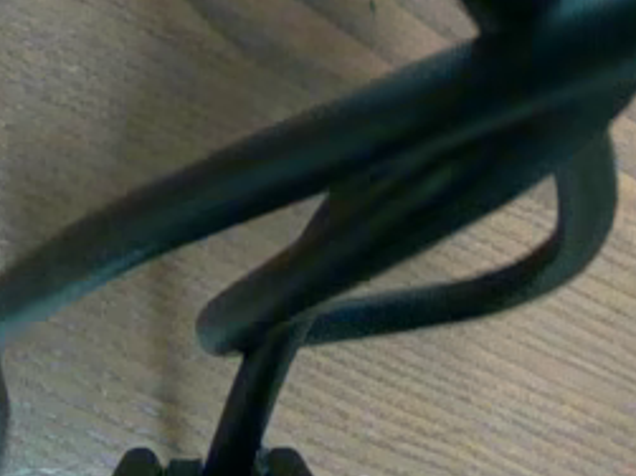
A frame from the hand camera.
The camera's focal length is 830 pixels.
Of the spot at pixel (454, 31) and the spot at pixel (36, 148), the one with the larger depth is the spot at pixel (454, 31).
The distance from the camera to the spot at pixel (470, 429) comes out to 214 millimetres.
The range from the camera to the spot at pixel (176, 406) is 187 millimetres.
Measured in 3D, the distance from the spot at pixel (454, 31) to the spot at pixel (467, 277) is 64 millimetres.
